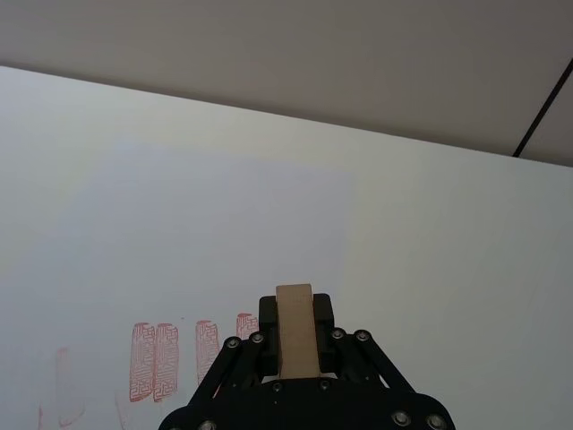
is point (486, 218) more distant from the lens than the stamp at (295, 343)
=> Yes.
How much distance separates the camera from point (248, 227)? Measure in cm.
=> 25.8 cm.
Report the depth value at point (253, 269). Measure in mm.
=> 236 mm.
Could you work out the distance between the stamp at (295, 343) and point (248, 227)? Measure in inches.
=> 4.6 in.
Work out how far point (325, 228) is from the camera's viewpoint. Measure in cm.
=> 25.6 cm.
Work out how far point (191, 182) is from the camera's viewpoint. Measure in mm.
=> 287 mm.
